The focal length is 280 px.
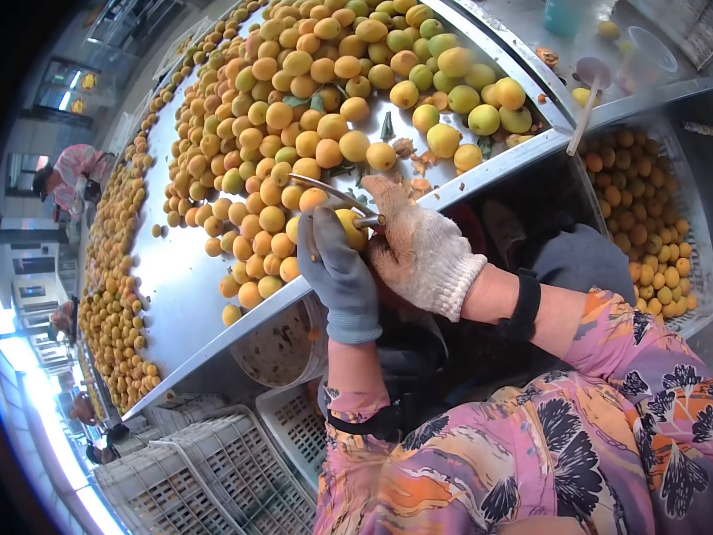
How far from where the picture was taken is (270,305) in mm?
391

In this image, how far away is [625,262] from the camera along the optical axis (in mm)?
195

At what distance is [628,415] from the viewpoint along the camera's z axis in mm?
100

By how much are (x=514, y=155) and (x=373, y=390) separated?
30.6cm

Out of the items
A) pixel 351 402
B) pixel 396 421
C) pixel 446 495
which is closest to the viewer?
pixel 446 495

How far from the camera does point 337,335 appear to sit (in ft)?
0.85

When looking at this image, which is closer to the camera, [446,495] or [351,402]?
[446,495]

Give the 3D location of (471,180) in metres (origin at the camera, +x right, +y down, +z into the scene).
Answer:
(0.127, -0.100, 0.279)

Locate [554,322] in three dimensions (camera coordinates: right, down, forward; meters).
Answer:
(0.167, 0.047, 0.187)

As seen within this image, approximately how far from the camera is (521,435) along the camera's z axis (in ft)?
0.58

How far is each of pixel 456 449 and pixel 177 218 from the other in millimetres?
715

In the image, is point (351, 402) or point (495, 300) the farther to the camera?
point (351, 402)

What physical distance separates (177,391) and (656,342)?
6.179 ft

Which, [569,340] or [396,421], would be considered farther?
[396,421]

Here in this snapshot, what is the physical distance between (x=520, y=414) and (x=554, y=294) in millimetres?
120

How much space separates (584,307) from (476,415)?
0.507ft

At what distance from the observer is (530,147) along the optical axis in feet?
0.82

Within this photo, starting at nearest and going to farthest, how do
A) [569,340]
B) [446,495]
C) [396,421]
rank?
1. [446,495]
2. [569,340]
3. [396,421]

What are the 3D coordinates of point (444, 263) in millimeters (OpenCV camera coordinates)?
(72, -4, 217)

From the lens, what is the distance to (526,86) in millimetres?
246

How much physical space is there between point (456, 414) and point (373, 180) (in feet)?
0.84

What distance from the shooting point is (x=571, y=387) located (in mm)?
175

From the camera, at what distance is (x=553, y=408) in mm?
168
